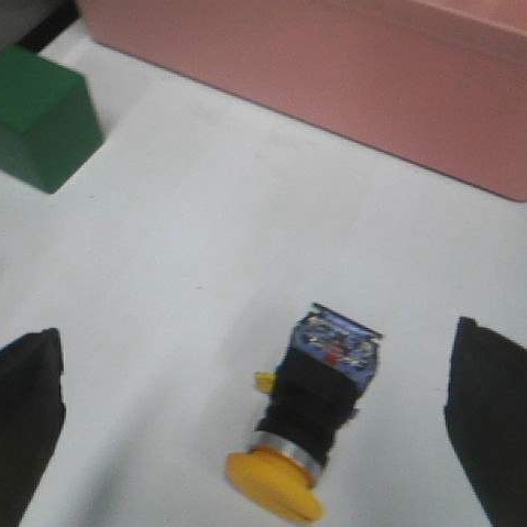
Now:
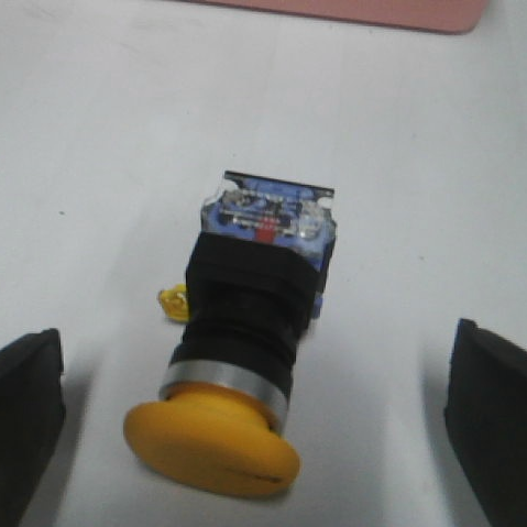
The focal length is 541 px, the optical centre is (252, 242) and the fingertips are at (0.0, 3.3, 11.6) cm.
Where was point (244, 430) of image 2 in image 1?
[292, 485]
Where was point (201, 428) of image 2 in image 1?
[269, 478]
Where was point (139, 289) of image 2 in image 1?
[240, 359]
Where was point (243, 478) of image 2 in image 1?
[287, 510]
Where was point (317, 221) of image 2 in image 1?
[367, 357]
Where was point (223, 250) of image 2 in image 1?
[302, 363]
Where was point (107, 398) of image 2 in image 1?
[209, 432]
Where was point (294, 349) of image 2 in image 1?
[333, 437]
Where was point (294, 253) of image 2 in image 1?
[346, 377]
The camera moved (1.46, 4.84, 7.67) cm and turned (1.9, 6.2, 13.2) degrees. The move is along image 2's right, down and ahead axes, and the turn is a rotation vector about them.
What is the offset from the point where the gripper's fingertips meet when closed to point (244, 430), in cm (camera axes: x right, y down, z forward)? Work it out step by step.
Same point in image 1: (292, 485)
Lens distortion: small
Without the rotation = (292, 485) rotated by (-1.9, -6.2, -13.2) degrees = (291, 496)
Parallax in y = 496 - 430 = 66 px
Pixels from centre = 496 - 242 = 254 px
Depth = (focal length * move down - pixels from centre * move ahead) / parallax = (541 * 4.84 - 254 * 7.67) / 66 = (2618.44 - 1948.18) / 66 = 670.26 / 66 = 10.2 cm
Right of the camera = (x - centre x) * depth / focal length = (244 - 252) * 10.2 / 541 = -0.2 cm
Down from the camera = (y - centre y) * depth / focal length = (430 - 242) * 10.2 / 541 = 3.5 cm
From the fingertips = (right, down, depth) - fingertips = (-0.2, 3.5, 10.2) - (0.0, 3.3, 11.6) = (-0.2, 0.2, -1.4) cm
Between the fingers? yes
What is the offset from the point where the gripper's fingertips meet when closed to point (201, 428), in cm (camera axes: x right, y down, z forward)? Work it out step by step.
Same point in image 1: (269, 478)
Lens distortion: small
Without the rotation = (269, 478) rotated by (-1.9, -6.2, -13.2) degrees = (267, 495)
Parallax in y = 495 - 428 = 67 px
Pixels from centre = 495 - 242 = 253 px
Depth = (focal length * move down - pixels from centre * move ahead) / parallax = (541 * 4.84 - 253 * 7.67) / 67 = (2618.44 - 1940.51) / 67 = 677.93 / 67 = 10.1 cm
Right of the camera = (x - centre x) * depth / focal length = (201 - 252) * 10.1 / 541 = -1.0 cm
Down from the camera = (y - centre y) * depth / focal length = (428 - 242) * 10.1 / 541 = 3.5 cm
From the fingertips = (right, down, depth) - fingertips = (-1.0, 3.5, 10.1) - (0.0, 3.3, 11.6) = (-1.0, 0.2, -1.5) cm
Between the fingers? yes
